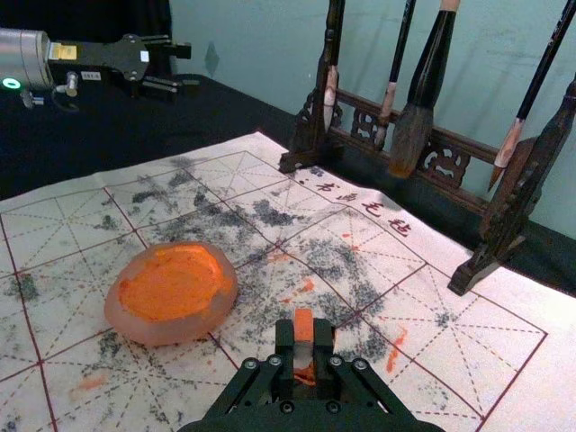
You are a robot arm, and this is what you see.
<question>What's the distance from my viewpoint to the small orange-ended block at [303, 328], in mm? Digits only.</question>
<answer>150</answer>
<question>I'm trying to tell which is farther from the camera, pixel [99, 228] or pixel [291, 329].</question>
<answer>pixel [99, 228]</answer>
<question>Depth to pixel [116, 256], please. Use mm. Digits only.</question>
<answer>311</answer>
<question>Compute the depth of pixel [568, 361] in camera coordinates. Use mm. Digits only.</question>
<answer>241</answer>
